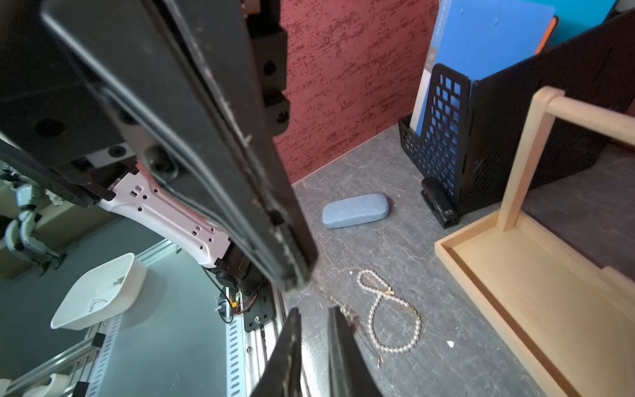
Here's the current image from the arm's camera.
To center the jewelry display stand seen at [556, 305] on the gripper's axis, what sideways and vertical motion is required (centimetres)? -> right: 34.9 centimetres, down: 18.9 centimetres
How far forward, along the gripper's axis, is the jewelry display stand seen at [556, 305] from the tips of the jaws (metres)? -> 0.160 metres
